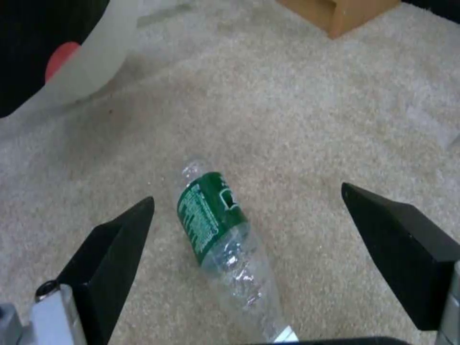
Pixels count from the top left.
### how wide the green label is? A rough figure will do.
5 cm

### Where along the depth axis is the bottle, counting from the camera? A rough figure will do.
21 cm

### The green label — depth? A rough figure will do.
22 cm

